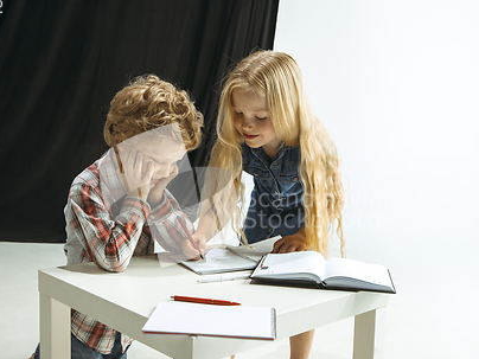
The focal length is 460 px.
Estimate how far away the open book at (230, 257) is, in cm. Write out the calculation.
Edges: (180, 263), (272, 247)
Actual span across the view: about 19.8 cm
Span in pixels = sqrt((272 - 180)^2 + (263 - 247)^2) = 93 px
Depth = focal length * actual span / span in pixels = 460 * 19.8 / 93 = 97.9 cm
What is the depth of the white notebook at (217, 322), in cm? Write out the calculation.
Edges: (147, 318), (276, 325)
Actual span across the view: about 16.5 cm
Span in pixels = sqrt((276 - 147)^2 + (325 - 318)^2) = 129 px
Depth = focal length * actual span / span in pixels = 460 * 16.5 / 129 = 58.8 cm
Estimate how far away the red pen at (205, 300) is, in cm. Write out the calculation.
Edges: (170, 297), (240, 304)
Actual span across the view: about 10.3 cm
Span in pixels = sqrt((240 - 170)^2 + (304 - 297)^2) = 70 px
Depth = focal length * actual span / span in pixels = 460 * 10.3 / 70 = 67.7 cm
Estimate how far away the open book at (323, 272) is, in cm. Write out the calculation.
Edges: (253, 271), (393, 284)
Actual span across the view: about 24.5 cm
Span in pixels = sqrt((393 - 253)^2 + (284 - 271)^2) = 141 px
Depth = focal length * actual span / span in pixels = 460 * 24.5 / 141 = 79.9 cm
